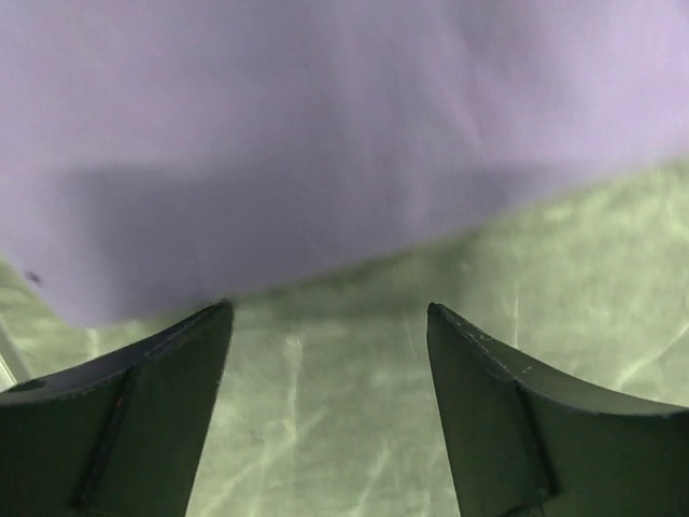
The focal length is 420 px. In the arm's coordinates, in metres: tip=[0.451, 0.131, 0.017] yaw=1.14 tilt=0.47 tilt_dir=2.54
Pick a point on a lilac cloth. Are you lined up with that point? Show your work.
Lilac cloth: at (201, 150)
Spot straight below the gripper: (325, 305)
Offset right in the image ≈ -0.037 m
Offset up in the image ≈ 0.056 m
Image right, in the arm's axes = (cos(yaw), sin(yaw)) = (cos(1.14), sin(1.14)) = (0.418, 0.909)
Image up, in the arm's axes = (-sin(yaw), cos(yaw)) = (-0.909, 0.418)
Move = offset right × image right + offset up × image up = -0.037 × (0.418, 0.909) + 0.056 × (-0.909, 0.418) = (-0.066, -0.010) m
Goal = tip + move = (0.451, 0.131) + (-0.066, -0.010) = (0.385, 0.121) m
Distance to move = √((-0.066)² + (-0.010)²) = 0.067 m
Lined up (within 0.02 m)? 0.067 ≥ 0.02, so no
